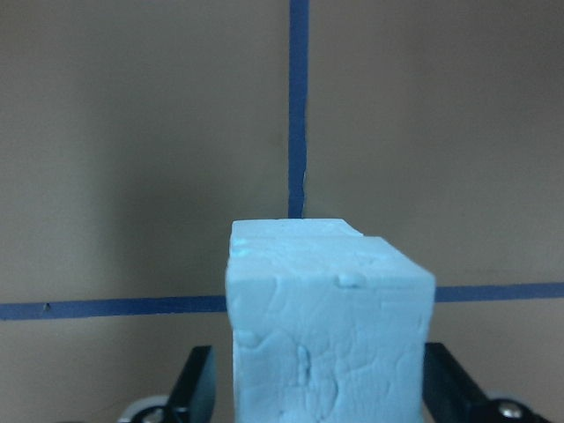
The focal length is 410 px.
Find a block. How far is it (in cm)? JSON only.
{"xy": [330, 307], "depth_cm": 13.0}
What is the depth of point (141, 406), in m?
0.24
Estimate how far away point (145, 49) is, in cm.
20.7
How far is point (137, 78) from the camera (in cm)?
21.0
